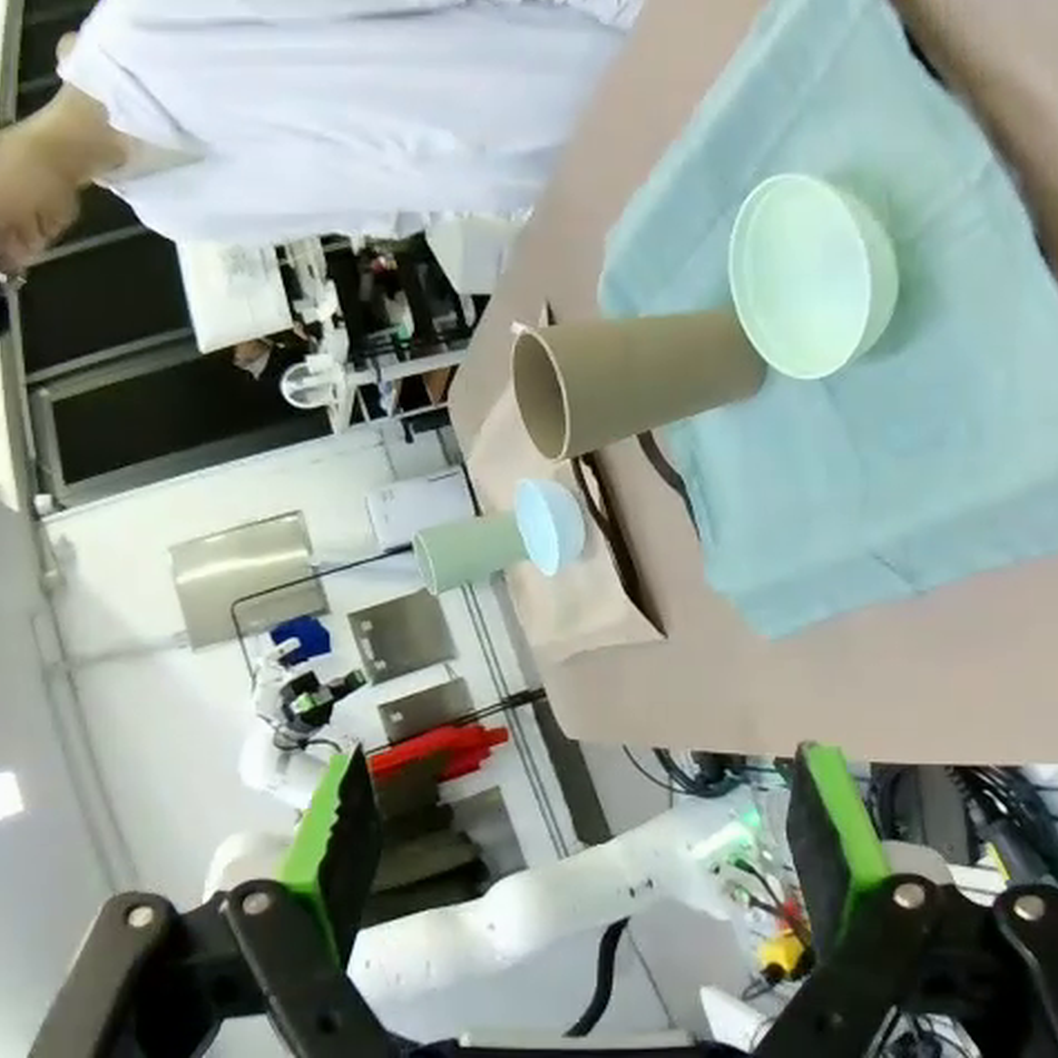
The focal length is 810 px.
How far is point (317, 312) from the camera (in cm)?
318.7
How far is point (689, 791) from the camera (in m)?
1.122
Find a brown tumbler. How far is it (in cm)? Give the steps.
Location: (609, 379)
Opposite edges: (623, 322), (653, 427)
Apparent span = √((653 - 623)² + (427 - 322)²) = 109 px
Physical span ≈ 7.0 cm
Distance = focal length × physical span / apparent span = 810 × 7.0 / 109 = 52.0 cm
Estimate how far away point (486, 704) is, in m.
4.526
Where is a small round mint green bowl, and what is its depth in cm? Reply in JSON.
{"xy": [811, 255], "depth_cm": 45.0}
